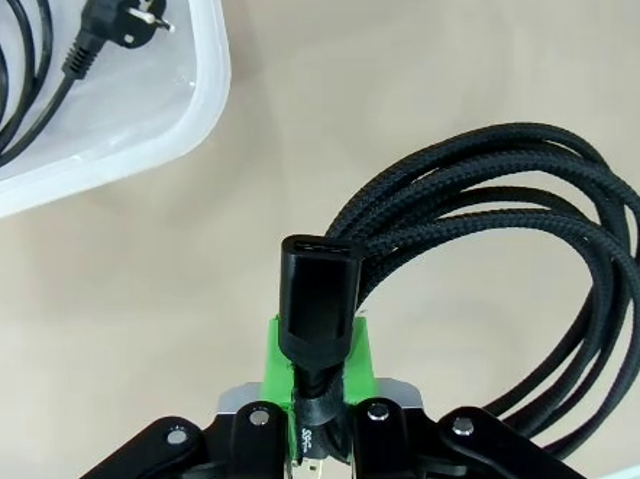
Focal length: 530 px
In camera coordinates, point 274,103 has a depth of 29 cm.
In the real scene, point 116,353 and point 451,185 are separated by 29 cm, point to point.
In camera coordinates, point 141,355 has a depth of 34 cm.
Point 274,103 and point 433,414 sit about 24 cm from each other.
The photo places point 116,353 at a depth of 34 cm.
